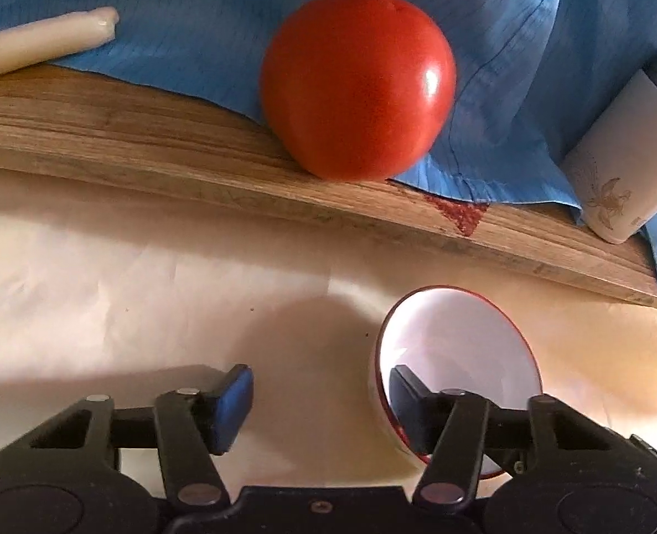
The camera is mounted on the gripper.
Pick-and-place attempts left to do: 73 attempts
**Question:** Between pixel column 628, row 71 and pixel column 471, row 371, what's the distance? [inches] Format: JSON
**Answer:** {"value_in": 7.5}

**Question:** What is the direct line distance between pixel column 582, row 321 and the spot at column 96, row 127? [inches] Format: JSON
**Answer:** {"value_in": 10.7}

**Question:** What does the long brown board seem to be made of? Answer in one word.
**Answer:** Wood

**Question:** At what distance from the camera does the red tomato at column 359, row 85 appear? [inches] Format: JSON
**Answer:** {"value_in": 4.7}

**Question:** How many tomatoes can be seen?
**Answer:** One tomato

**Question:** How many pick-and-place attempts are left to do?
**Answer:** 73 attempts

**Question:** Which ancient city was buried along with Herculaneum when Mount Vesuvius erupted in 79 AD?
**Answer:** Pompeii was buried along with Herculaneum in that eruption.

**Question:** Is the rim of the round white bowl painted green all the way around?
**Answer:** No, the rim is red.

